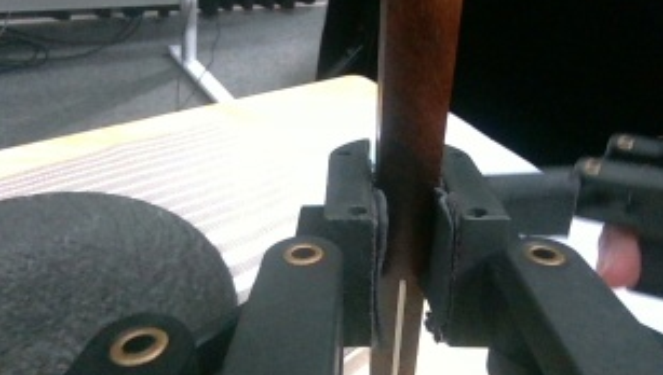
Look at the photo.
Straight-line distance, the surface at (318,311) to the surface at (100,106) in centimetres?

170.0 cm

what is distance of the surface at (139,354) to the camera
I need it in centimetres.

5.8 cm

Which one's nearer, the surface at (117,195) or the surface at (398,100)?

The surface at (398,100)

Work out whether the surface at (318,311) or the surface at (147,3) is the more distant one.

The surface at (147,3)

